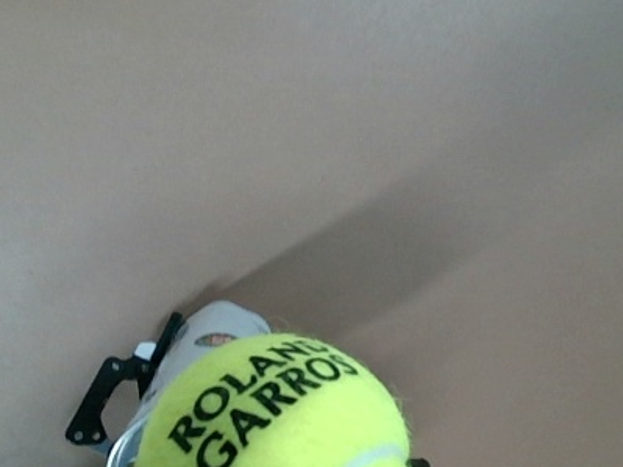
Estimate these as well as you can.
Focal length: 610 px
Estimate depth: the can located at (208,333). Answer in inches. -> Around 14.5 in.
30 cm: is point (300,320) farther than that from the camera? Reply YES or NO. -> YES
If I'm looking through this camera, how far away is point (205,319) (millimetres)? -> It's 404 mm away.
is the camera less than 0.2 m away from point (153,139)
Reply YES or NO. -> NO
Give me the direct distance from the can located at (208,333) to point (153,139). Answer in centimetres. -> approx 14.7 cm
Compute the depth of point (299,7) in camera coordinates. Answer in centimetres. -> About 41.2 cm from the camera.
